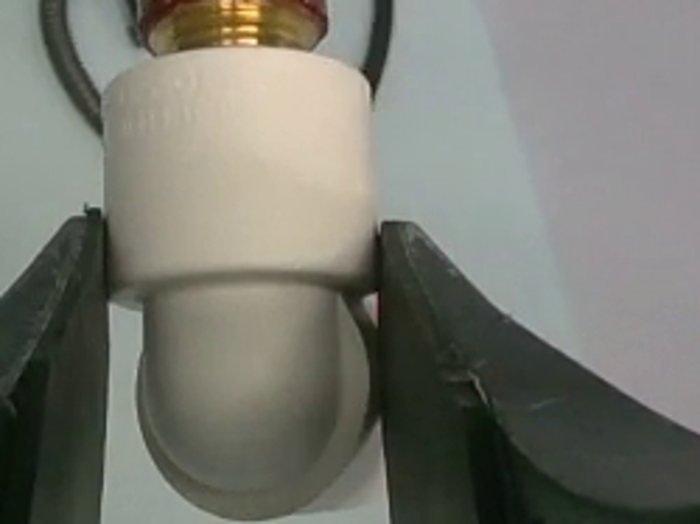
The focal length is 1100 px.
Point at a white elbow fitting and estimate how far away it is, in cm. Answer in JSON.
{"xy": [236, 147], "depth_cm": 13.3}
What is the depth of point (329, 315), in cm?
13.2
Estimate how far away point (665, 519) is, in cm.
4.2
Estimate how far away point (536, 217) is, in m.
0.764
